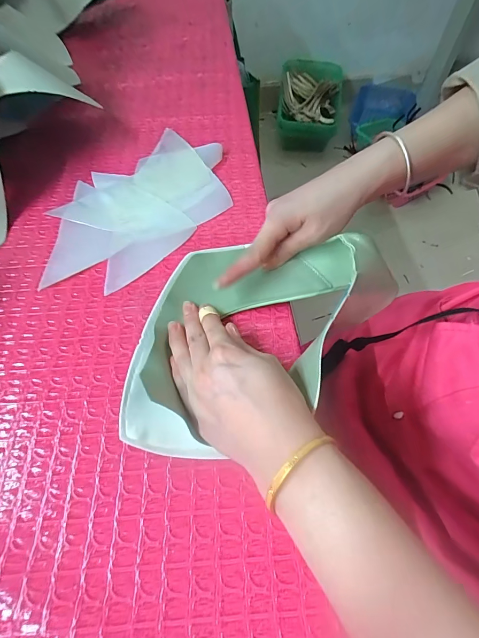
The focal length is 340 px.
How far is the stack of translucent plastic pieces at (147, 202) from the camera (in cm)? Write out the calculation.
Edge pixels: (41, 278), (221, 157)
Actual size ≈ 22.8 cm
Size in the image = √((221 − 41)² + (278 − 157)²) = 217 px
Depth = focal length × actual size / size in the image = 340 × 22.8 / 217 = 35.7 cm
